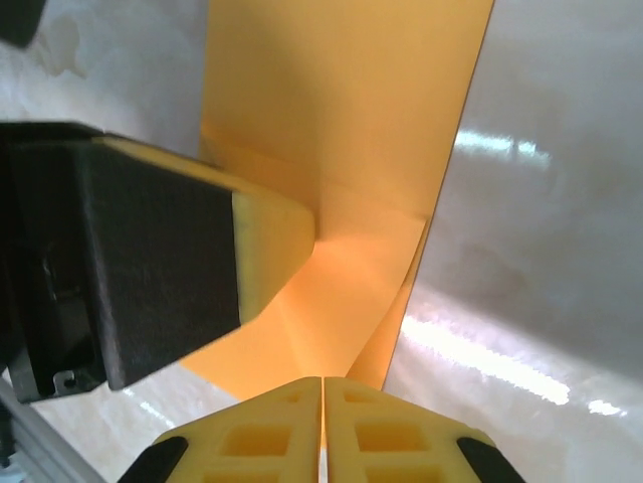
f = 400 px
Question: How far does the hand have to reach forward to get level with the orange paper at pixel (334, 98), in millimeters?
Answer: 59 millimeters

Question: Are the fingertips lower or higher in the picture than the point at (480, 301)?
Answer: lower

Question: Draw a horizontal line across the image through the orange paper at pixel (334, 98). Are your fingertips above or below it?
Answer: below

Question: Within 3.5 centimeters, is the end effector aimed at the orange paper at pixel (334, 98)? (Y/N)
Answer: N

